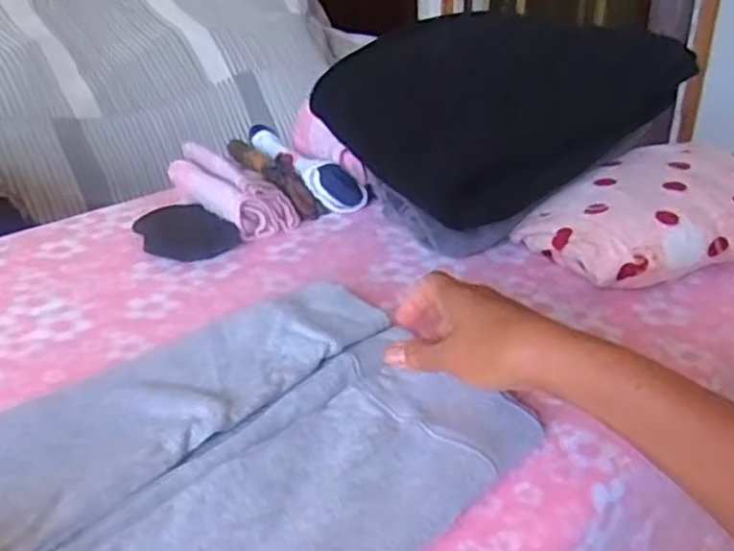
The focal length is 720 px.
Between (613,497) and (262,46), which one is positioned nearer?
(613,497)

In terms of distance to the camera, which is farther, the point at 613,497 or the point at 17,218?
the point at 17,218

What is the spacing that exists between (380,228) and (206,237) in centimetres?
17.6

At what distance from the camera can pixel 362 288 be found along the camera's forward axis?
63.6 cm

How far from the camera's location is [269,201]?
28.21 inches

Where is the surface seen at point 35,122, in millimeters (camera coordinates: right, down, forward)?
(-616, -284, 1346)

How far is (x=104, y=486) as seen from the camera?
403 millimetres

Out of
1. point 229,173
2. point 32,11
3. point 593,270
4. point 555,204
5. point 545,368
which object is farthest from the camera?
point 32,11

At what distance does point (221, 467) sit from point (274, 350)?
0.125m

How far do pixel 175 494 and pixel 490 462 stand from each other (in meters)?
0.175

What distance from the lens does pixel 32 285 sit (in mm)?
648

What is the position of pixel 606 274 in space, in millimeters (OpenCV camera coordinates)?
(194, -1, 576)

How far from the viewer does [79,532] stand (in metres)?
0.380

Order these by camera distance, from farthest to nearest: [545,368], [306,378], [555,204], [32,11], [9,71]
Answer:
[32,11], [9,71], [555,204], [306,378], [545,368]

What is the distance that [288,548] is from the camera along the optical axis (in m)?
0.359

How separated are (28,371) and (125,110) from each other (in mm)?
1085

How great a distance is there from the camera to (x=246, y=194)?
692 millimetres

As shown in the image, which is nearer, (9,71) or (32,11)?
(9,71)

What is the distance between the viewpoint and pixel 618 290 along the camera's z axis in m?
0.622

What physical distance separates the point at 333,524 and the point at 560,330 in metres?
0.163

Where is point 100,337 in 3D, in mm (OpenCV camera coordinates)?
(-211, 49, 574)

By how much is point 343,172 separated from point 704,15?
2.050 m

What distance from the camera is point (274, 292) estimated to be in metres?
0.637
